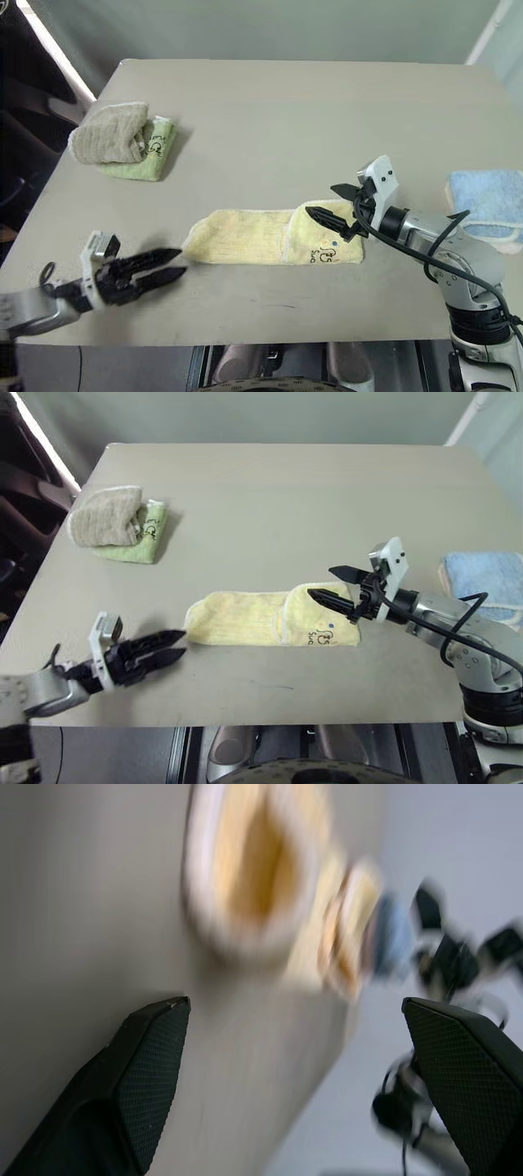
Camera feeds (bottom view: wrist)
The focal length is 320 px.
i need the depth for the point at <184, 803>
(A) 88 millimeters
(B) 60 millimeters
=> (A) 88 millimeters
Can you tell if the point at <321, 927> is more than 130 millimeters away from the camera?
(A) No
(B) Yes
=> (B) Yes
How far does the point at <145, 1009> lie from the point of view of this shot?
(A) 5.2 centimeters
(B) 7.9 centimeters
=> (B) 7.9 centimeters
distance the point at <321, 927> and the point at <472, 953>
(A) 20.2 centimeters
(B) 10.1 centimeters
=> (A) 20.2 centimeters
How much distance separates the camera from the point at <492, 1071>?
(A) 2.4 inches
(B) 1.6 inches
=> (A) 2.4 inches
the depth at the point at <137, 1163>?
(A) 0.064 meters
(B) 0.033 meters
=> (A) 0.064 meters
